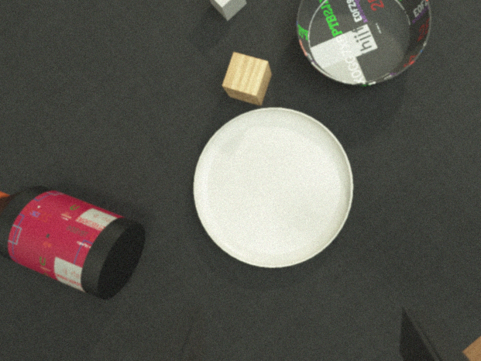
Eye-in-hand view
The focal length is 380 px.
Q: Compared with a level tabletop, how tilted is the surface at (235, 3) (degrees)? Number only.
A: 90
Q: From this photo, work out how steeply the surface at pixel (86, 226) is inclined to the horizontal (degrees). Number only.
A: 40
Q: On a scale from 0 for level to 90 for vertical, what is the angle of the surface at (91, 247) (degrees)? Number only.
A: 17
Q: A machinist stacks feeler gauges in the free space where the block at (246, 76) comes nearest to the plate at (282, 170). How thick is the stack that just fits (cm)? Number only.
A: 0.6
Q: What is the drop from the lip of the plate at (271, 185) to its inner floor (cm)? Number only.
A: 0.8
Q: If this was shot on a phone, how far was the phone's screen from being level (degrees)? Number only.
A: 11
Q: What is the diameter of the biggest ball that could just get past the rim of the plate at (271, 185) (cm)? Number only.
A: 13.7
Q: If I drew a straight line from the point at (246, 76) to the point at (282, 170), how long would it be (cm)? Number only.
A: 8.7
